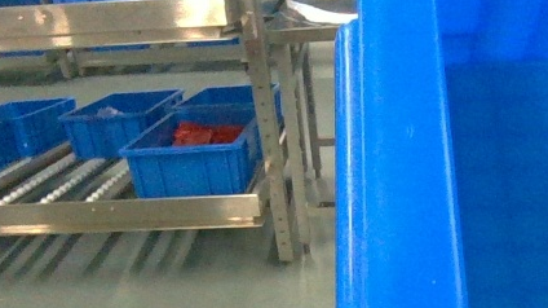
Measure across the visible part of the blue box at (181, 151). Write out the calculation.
Real size: about 41.3 cm
Opposite edges: (120, 155), (258, 148)
Size in the image = sqrt((258 - 120)^2 + (155 - 148)^2) = 138 px
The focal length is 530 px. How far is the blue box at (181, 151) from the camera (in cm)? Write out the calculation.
Distance from the camera = focal length * real size / size in the image = 530 * 41.3 / 138 = 158.6 cm
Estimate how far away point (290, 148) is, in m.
1.694
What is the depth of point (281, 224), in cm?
177.0
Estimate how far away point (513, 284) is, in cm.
24.2
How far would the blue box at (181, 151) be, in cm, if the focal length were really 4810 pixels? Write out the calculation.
Distance from the camera = focal length * real size / size in the image = 4810 * 41.3 / 138 = 1439.5 cm
